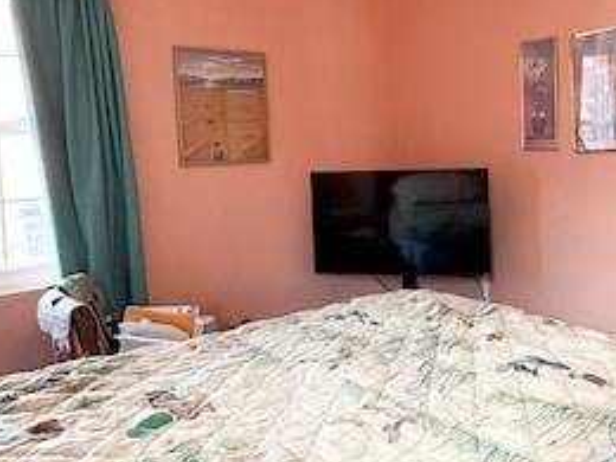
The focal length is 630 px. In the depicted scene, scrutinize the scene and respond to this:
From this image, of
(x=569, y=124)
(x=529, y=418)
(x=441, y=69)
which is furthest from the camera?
(x=441, y=69)

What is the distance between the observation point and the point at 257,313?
3338 millimetres

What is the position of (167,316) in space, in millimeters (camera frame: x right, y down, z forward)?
(-492, 312, 2642)

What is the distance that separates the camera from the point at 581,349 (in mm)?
1538

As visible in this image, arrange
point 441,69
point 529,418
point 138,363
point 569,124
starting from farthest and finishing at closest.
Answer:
point 441,69 → point 569,124 → point 138,363 → point 529,418

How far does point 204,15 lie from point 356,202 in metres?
1.14

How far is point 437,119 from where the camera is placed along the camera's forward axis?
337 cm

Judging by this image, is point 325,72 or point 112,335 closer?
point 112,335

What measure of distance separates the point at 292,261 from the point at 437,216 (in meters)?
0.82

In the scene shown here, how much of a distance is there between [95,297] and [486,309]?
1.56 m

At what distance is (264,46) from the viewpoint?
324cm

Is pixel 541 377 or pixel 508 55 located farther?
pixel 508 55

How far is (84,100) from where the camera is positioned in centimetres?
280

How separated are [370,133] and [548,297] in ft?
4.53

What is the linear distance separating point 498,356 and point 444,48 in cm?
215

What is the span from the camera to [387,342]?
1.84m

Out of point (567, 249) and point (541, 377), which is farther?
point (567, 249)

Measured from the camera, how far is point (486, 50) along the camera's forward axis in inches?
118

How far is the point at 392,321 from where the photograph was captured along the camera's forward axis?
2.02 metres

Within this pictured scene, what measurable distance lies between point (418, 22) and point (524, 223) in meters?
1.32

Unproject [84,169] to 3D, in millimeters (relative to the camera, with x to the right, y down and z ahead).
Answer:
(-853, -265, 2825)

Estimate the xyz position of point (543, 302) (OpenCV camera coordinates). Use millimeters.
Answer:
(1138, 343, 2883)

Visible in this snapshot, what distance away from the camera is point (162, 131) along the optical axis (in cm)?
305
